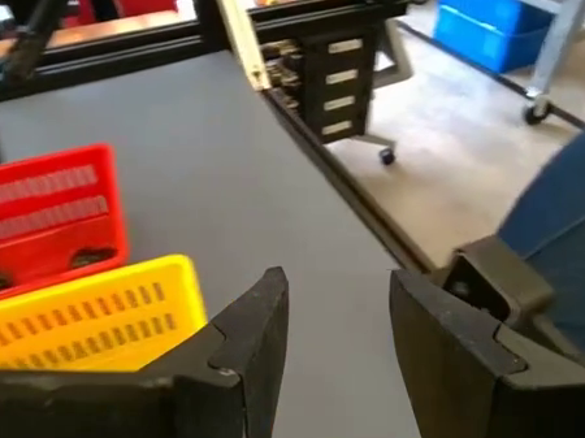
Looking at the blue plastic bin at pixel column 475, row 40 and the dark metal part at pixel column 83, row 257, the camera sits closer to the dark metal part.
